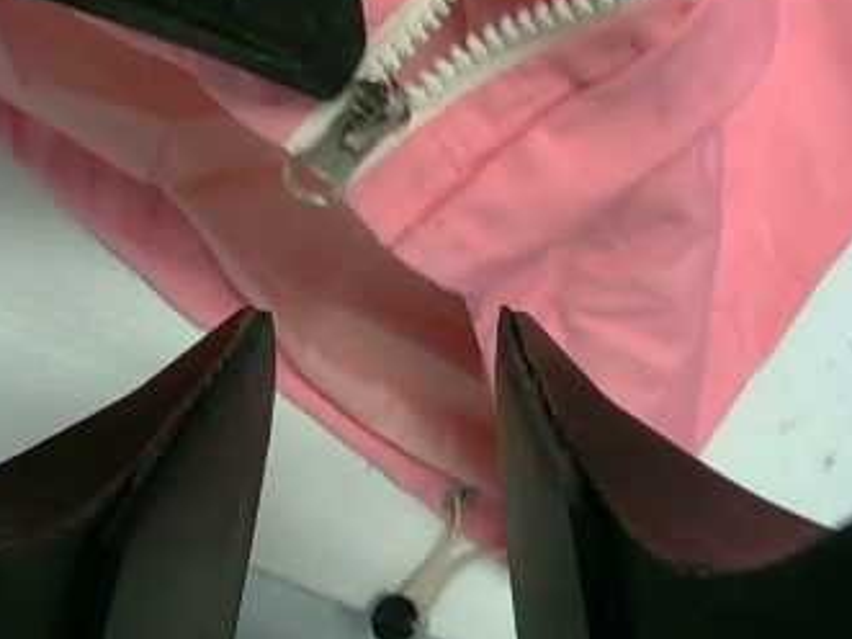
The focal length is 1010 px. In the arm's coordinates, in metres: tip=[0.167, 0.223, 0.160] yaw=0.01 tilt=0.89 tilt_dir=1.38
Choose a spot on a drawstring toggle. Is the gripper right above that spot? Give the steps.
Drawstring toggle: at (395, 617)
Where the gripper would land: (282, 271)
Error right in the image ≈ 0.036 m
Error up in the image ≈ -0.106 m
Image right, in the arm's axes = (cos(yaw), sin(yaw)) = (cos(0.01), sin(0.01)) = (1.000, 0.010)
Image up, in the arm's axes = (-sin(yaw), cos(yaw)) = (-0.010, 1.000)
Move = error right × image right + error up × image up = 0.036 × (1.000, 0.010) + (-0.106) × (-0.010, 1.000) = (0.037, -0.106) m
Target = tip + move = (0.167, 0.223) + (0.037, -0.106) = (0.204, 0.117) m
Distance to move = √(0.037² + (-0.106)²) = 0.112 m
Lined up (within 0.02 m)? 0.112 ≥ 0.02, so no
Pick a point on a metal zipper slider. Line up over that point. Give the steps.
Metal zipper slider: at (348, 132)
Where the gripper would land: (282, 271)
Error right in the image ≈ -0.001 m
Error up in the image ≈ 0.031 m
Image right, in the arm's axes = (cos(yaw), sin(yaw)) = (cos(0.01), sin(0.01)) = (1.000, 0.010)
Image up, in the arm's axes = (-sin(yaw), cos(yaw)) = (-0.010, 1.000)
Move = error right × image right + error up × image up = -0.001 × (1.000, 0.010) + 0.031 × (-0.010, 1.000) = (-0.001, 0.031) m
Target = tip + move = (0.167, 0.223) + (-0.001, 0.031) = (0.166, 0.254) m
Distance to move = √((-0.001)² + 0.031²) = 0.031 m
Lined up before moving (within 0.02 m)? 0.031 ≥ 0.02, so no
